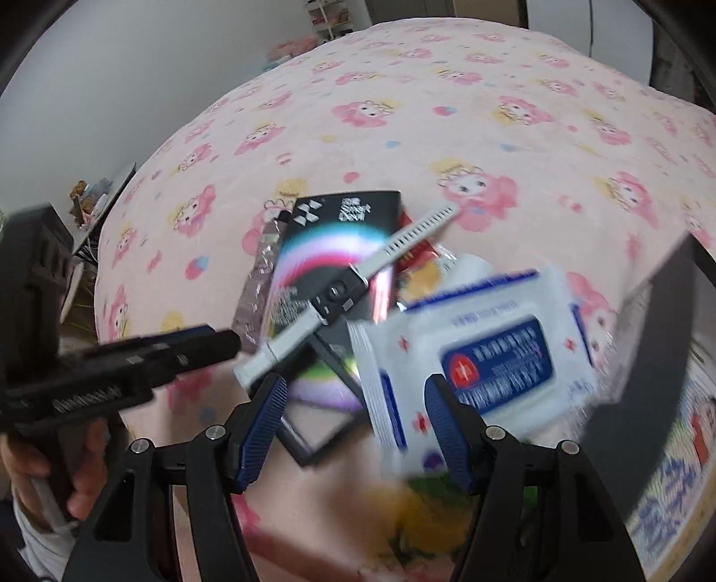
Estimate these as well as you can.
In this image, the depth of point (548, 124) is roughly 240 millimeters.
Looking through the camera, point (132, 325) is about 273 millimeters away.
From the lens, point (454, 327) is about 143 millimeters away.
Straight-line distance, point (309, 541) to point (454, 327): 182 millimeters.
